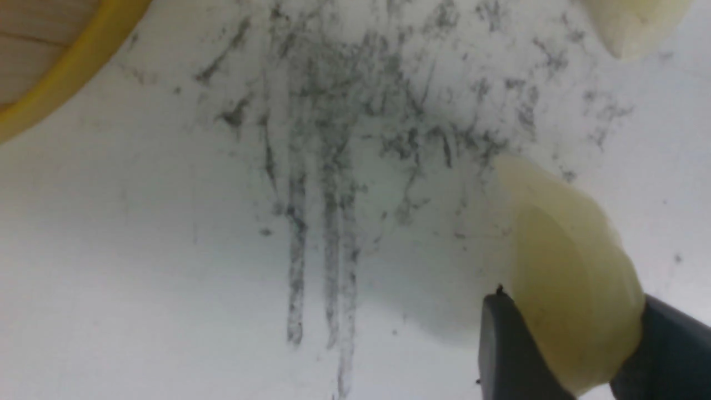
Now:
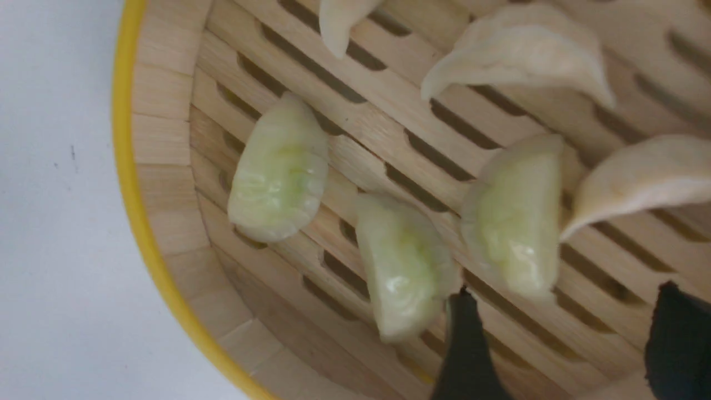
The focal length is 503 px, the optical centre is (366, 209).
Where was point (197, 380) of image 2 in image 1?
out of view
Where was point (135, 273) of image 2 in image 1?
out of view
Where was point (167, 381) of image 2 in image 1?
out of view
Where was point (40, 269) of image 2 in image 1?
out of view
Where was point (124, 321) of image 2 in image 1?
out of view
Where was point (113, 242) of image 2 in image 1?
out of view
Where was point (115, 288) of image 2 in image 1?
out of view
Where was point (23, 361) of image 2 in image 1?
out of view
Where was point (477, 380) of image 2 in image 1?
on the gripper
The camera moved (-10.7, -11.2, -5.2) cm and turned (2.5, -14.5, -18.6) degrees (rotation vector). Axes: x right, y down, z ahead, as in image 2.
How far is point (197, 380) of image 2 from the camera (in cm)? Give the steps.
Same point in image 1: out of view, so can't triangulate
Depth ≈ 25.5 cm
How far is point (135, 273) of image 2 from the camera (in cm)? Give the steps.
Same point in image 1: out of view, so can't triangulate
Depth ≈ 26.2 cm
